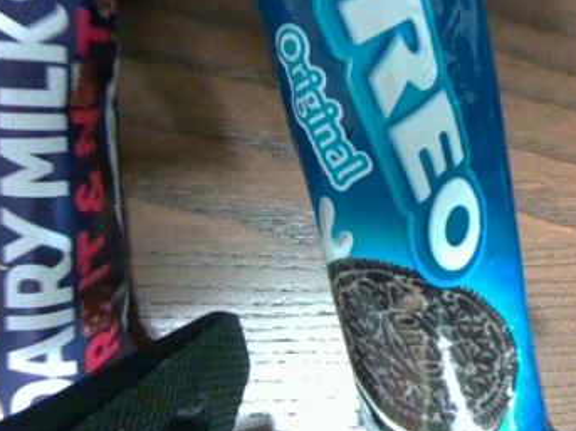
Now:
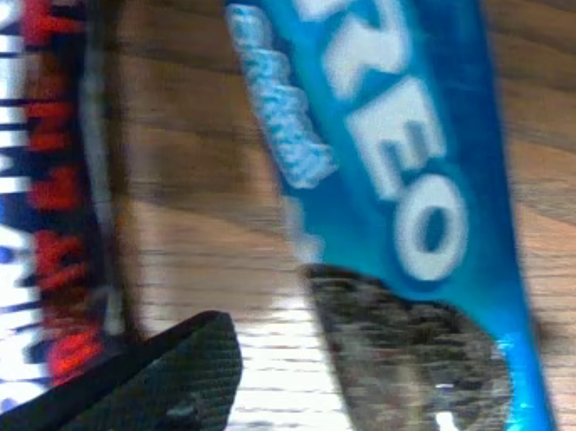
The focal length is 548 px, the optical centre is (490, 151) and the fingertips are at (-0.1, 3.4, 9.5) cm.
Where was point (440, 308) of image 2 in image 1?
[463, 293]
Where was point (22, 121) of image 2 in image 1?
[64, 128]
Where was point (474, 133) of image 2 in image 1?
[486, 141]
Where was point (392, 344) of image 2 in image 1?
[419, 327]
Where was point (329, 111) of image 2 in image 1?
[374, 122]
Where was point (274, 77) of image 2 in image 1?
[323, 91]
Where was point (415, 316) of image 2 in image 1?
[442, 301]
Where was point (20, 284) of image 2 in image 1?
[58, 284]
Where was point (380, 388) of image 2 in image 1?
[406, 366]
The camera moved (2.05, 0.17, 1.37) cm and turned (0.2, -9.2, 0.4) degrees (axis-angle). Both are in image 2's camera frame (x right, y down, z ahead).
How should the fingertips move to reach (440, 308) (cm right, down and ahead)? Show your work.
In image 1: (463, 293)
Lens distortion: small
Corrected for the turn = (463, 293) rotated by (-0.2, 9.2, -0.4) degrees = (552, 296)
Shift in x = 552 - 440 = 112 px
Pixels from centre = 552 - 490 = 62 px
Depth = (focal length * move right - pixels from centre * move ahead) / shift = (548 * 2.05 - 62 * 1.37) / 112 = (1123.4 - 84.94) / 112 = 1038.46 / 112 = 9.3 cm
Right of the camera = (x - centre x) * depth / focal length = (440 - 490) * 9.3 / 548 = -0.8 cm
Down from the camera = (y - centre y) * depth / focal length = (308 - 151) * 9.3 / 548 = 2.7 cm
Offset = (right, down, depth) - fingertips = (-0.8, 2.7, 9.3) - (-0.1, 3.4, 9.5) = (-0.7, -0.7, -0.2) cm
Between the fingers? yes
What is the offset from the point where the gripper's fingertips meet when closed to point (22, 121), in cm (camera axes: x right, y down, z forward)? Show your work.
In image 1: (64, 128)
Lens distortion: small
Corrected for the turn = (64, 128) rotated by (-0.2, 9.2, -0.4) degrees = (190, 135)
Shift in x = 190 - 22 = 168 px
Pixels from centre = 190 - 490 = -300 px
Depth = (focal length * move right - pixels from centre * move ahead) / shift = (548 * 2.05 - (-300) * 1.37) / 168 = (1123.4 - (-411)) / 168 = 1534.4 / 168 = 9.1 cm
Right of the camera = (x - centre x) * depth / focal length = (22 - 490) * 9.1 / 548 = -7.8 cm
Down from the camera = (y - centre y) * depth / focal length = (121 - 151) * 9.1 / 548 = -0.5 cm
Offset = (right, down, depth) - fingertips = (-7.8, -0.5, 9.1) - (-0.1, 3.4, 9.5) = (-7.7, -3.9, -0.4) cm
Between the fingers? no
